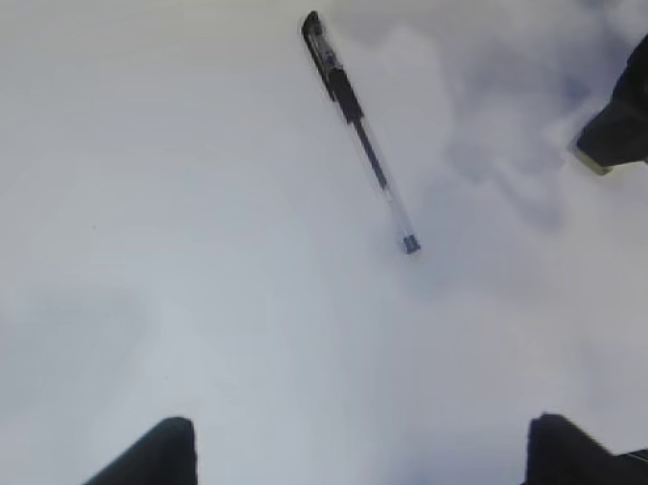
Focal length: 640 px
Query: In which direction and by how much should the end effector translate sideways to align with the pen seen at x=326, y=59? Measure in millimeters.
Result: left 19 millimeters
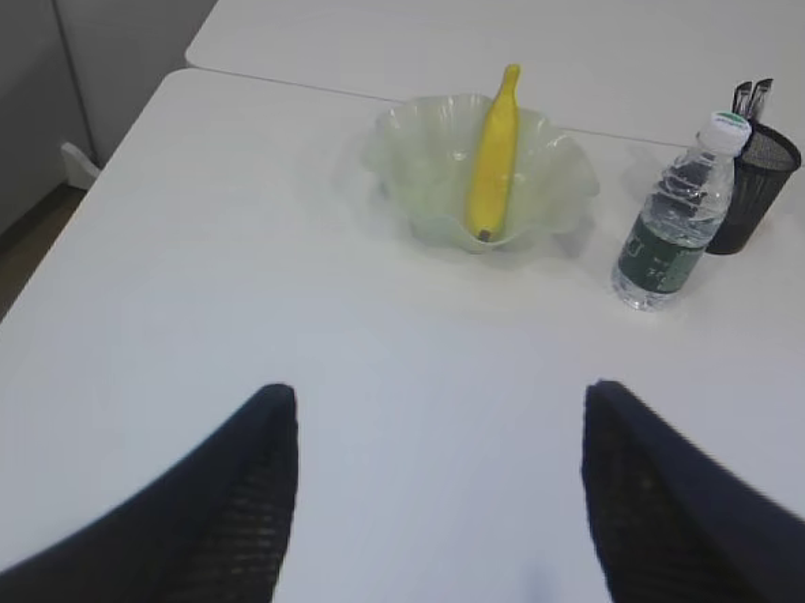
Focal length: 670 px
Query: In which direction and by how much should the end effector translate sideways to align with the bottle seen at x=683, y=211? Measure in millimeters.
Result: right 189 millimeters
